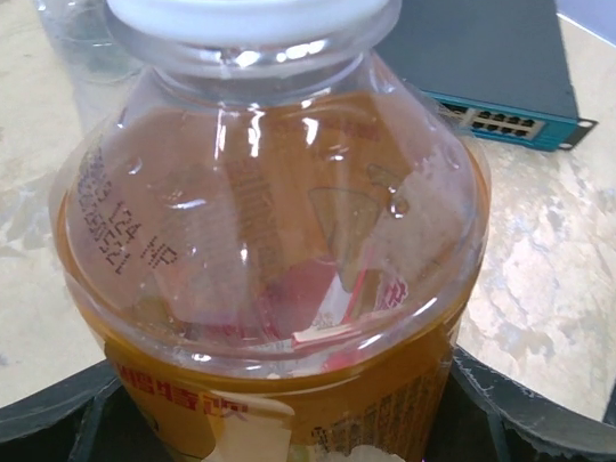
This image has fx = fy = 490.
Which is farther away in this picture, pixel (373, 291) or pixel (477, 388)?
Pixel (477, 388)
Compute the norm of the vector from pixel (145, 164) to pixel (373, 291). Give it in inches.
1.4 in
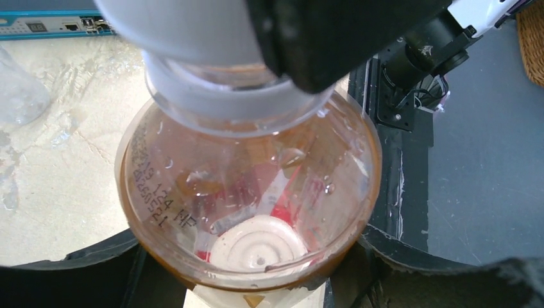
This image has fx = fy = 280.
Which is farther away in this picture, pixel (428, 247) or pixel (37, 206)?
Pixel (428, 247)
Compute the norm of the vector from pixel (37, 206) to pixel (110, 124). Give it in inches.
4.6 in
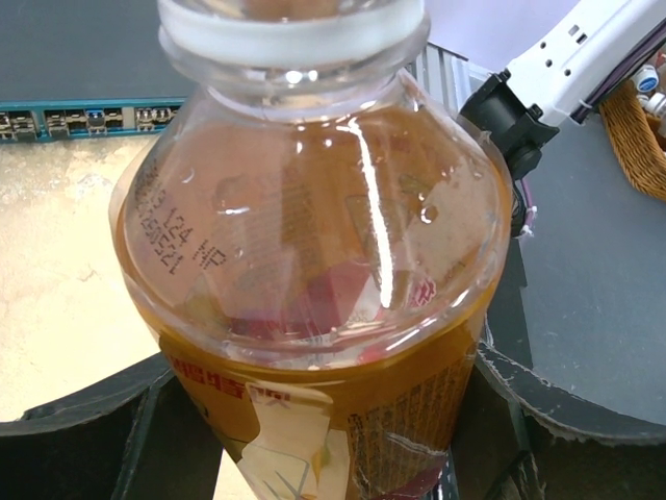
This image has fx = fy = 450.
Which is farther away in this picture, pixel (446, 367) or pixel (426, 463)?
Pixel (426, 463)
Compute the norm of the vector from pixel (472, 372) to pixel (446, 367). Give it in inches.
1.0 in
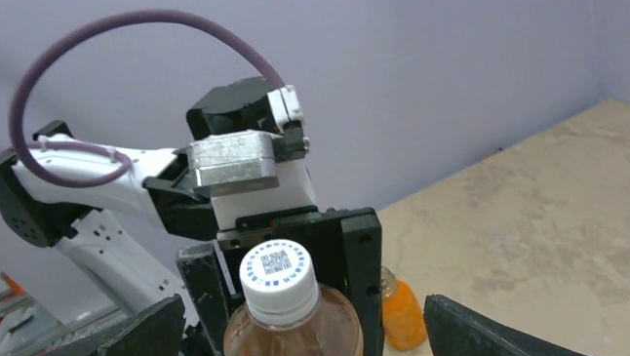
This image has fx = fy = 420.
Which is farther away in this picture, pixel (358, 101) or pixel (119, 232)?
Pixel (358, 101)
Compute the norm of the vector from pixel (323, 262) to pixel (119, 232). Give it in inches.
14.6 in
